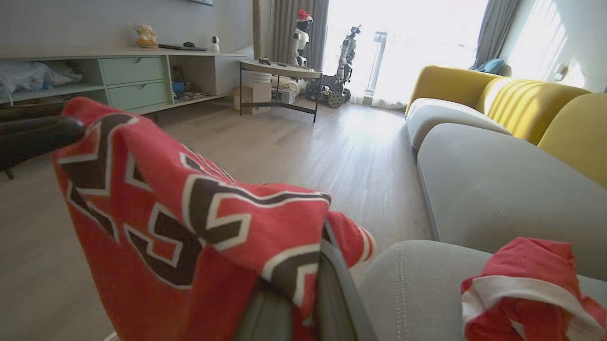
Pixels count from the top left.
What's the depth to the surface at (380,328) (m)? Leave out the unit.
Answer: 0.32
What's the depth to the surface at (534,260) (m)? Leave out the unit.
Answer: 0.23
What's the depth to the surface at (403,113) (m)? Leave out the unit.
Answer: 3.19
